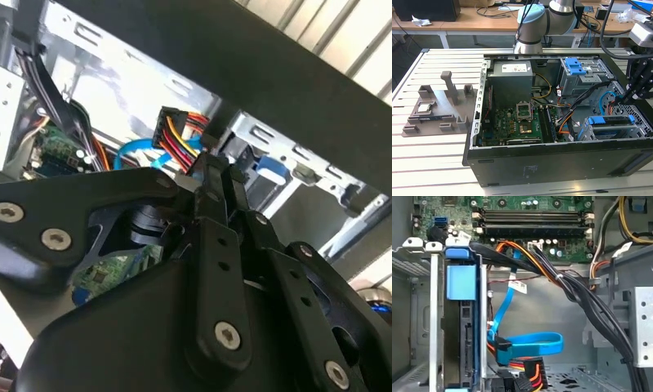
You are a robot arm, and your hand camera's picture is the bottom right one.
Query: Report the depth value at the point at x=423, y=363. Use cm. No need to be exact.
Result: Its depth is about 30 cm.
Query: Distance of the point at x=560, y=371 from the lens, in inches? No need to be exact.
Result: I'd estimate 13 in.
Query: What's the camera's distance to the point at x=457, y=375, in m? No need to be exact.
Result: Looks like 0.19 m.
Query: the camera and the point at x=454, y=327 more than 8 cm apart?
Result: yes
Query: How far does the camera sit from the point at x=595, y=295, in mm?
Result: The camera is 270 mm from the point at x=595, y=295.
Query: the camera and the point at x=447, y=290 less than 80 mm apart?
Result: no
